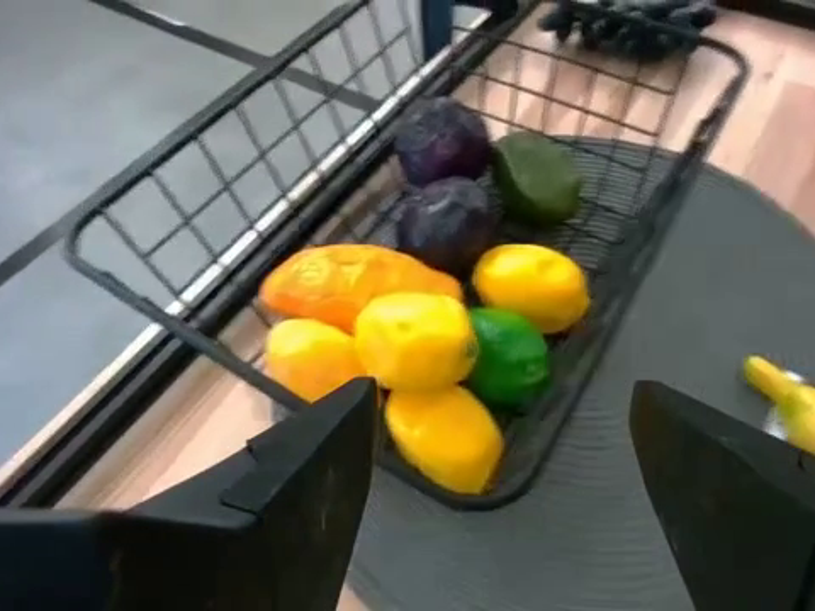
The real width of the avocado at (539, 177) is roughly 6.0 centimeters.
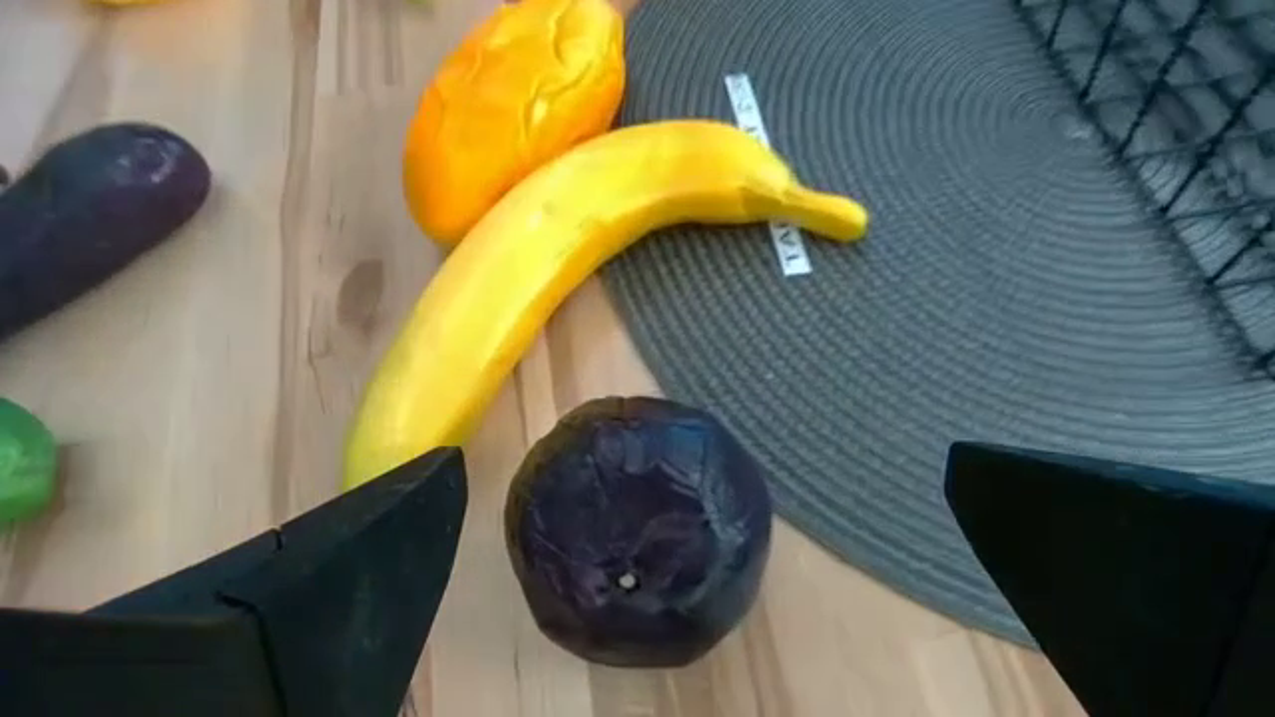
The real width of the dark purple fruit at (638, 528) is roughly 6.2 centimeters.
